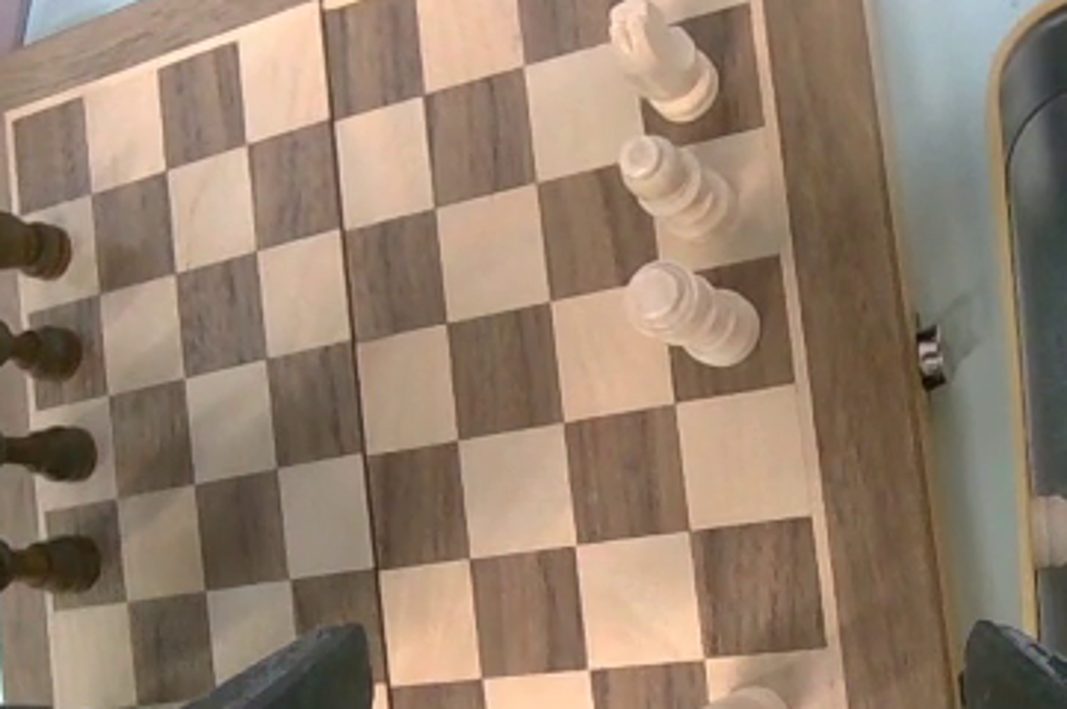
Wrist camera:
Q: Does the pale pawn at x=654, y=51 measure under 3 centimetres across? Write 1 for yes and 0 for no.
A: 1
Q: Using the wrist camera's axes, express the position of the pale pawn at x=654, y=51 relative to the board at x=373, y=400 as left/right, up/down and forward/back distances. (Unit: centimetres) Roughly is fine.
A: right by 7 centimetres; up by 7 centimetres; back by 6 centimetres
